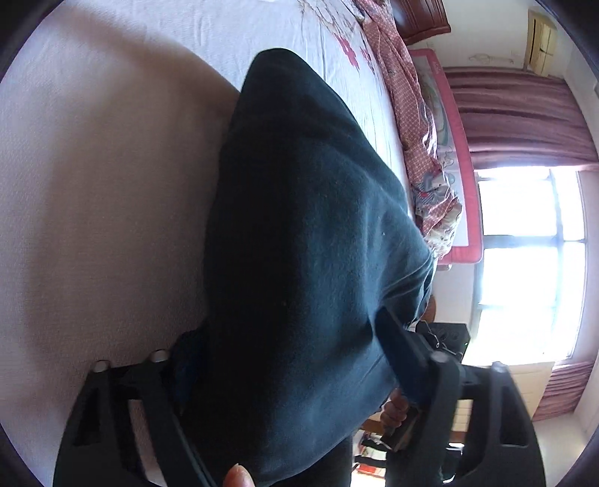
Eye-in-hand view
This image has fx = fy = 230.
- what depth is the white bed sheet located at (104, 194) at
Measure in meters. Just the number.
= 0.064
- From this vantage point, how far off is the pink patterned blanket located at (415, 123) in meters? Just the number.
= 0.617
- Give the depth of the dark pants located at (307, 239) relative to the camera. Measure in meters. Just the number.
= 0.081
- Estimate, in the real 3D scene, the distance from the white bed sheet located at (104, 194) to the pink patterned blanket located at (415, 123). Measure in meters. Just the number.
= 0.831
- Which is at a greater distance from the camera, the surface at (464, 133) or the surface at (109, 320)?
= surface at (464, 133)
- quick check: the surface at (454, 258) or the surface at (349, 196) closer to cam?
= surface at (349, 196)
